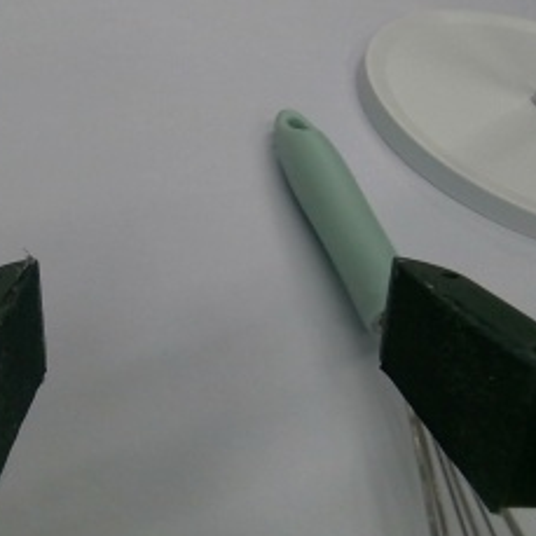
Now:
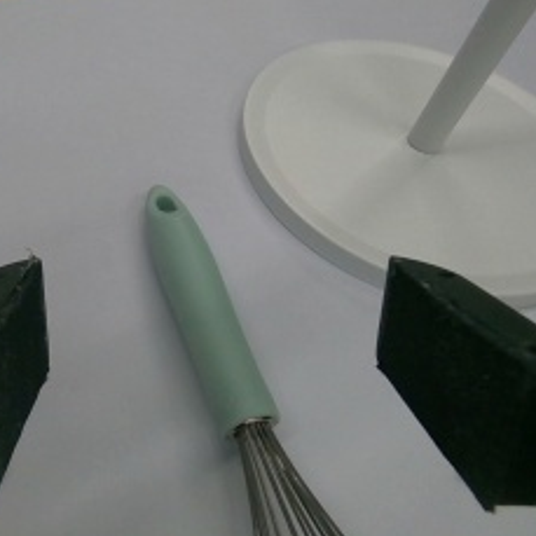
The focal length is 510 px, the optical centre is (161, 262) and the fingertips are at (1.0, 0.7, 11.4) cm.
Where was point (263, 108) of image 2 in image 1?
[384, 58]
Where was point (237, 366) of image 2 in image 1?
[382, 260]
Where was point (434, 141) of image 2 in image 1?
out of view
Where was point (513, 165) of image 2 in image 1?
out of view
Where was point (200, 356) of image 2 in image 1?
[340, 252]
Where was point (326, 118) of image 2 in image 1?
[448, 73]
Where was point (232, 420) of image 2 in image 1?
[377, 307]
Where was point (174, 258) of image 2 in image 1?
[309, 166]
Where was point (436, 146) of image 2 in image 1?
out of view
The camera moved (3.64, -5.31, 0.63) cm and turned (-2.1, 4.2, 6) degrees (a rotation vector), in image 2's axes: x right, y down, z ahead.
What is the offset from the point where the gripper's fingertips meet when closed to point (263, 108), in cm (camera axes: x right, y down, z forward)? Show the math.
Match in image 1: (384, 58)
Lens distortion: small
With the camera's turn undone = (384, 58) rotated by (2.1, -4.2, -6) degrees = (321, 22)
Shift in y = 22 - 108 = -86 px
Pixels from centre = 22 - 262 = -240 px
Depth = (focal length · move down - pixels from centre · move ahead) / shift = (510 · (-5.31) - (-240) · 0.63) / (-86) = (-2708.1 - (-151.2)) / (-86) = -2556.9 / (-86) = 29.7 cm
Right of the camera = (x - centre x) · depth / focal length = (263 - 161) · 29.7 / 510 = 5.9 cm
Down from the camera = (y - centre y) · depth / focal length = (108 - 262) · 29.7 / 510 = -9.0 cm
Offset = (right, down, depth) - fingertips = (5.9, -9.0, 29.7) - (1.0, 0.7, 11.4) = (4.9, -9.7, 18.3) cm
Would closing now pinch that exact spot? no
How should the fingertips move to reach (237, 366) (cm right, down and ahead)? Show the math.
Match in image 1: (382, 260)
Lens distortion: small
With the camera's turn undone = (382, 260) rotated by (2.1, -4.2, -6) degrees = (337, 221)
Shift in y = 221 - 366 = -145 px
Pixels from centre = 221 - 262 = -41 px
Depth = (focal length · move down - pixels from centre · move ahead) / shift = (510 · (-5.31) - (-41) · 0.63) / (-145) = (-2708.1 - (-25.83)) / (-145) = -2682.27 / (-145) = 18.5 cm
Right of the camera = (x - centre x) · depth / focal length = (237 - 161) · 18.5 / 510 = 2.8 cm
Down from the camera = (y - centre y) · depth / focal length = (366 - 262) · 18.5 / 510 = 3.8 cm
Offset = (right, down, depth) - fingertips = (2.8, 3.8, 18.5) - (1.0, 0.7, 11.4) = (1.8, 3.1, 7.1) cm
Would closing now pinch that exact spot? no
